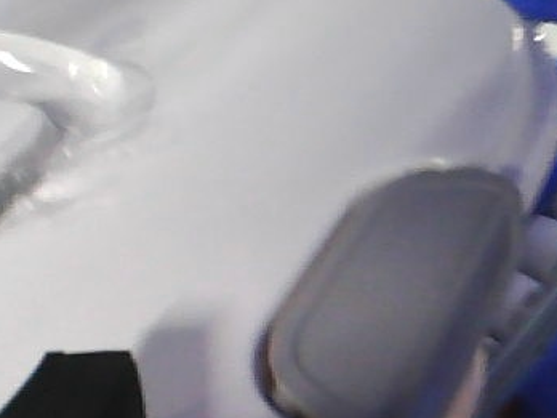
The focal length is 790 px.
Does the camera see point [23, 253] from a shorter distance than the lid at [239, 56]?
yes
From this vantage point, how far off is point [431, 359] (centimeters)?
12.6 centimeters
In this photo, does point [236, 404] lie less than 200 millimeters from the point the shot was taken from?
yes
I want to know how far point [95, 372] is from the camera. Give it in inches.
4.1 inches
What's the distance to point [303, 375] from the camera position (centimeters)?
13.1 centimeters
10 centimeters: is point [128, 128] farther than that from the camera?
yes
